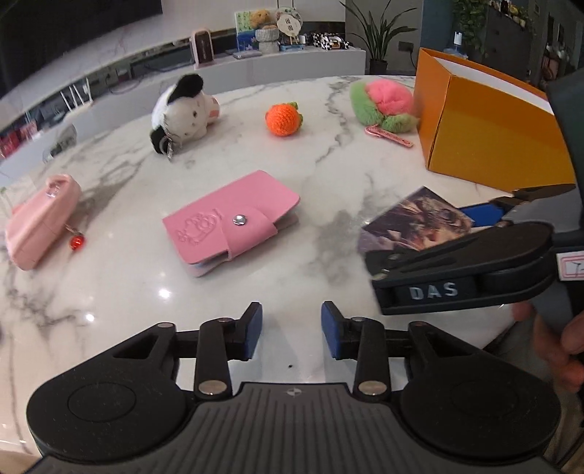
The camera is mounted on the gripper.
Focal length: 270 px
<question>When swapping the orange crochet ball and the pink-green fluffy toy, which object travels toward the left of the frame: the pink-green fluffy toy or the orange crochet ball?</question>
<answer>the pink-green fluffy toy</answer>
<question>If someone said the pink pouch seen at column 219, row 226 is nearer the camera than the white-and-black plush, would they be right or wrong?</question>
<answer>right</answer>
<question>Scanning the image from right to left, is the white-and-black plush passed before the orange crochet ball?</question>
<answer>no</answer>
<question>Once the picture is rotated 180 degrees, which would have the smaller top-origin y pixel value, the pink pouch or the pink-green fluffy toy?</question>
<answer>the pink pouch</answer>
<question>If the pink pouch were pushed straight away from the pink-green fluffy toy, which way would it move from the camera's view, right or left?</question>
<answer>left</answer>
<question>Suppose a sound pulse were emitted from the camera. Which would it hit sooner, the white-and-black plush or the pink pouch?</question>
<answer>the pink pouch</answer>
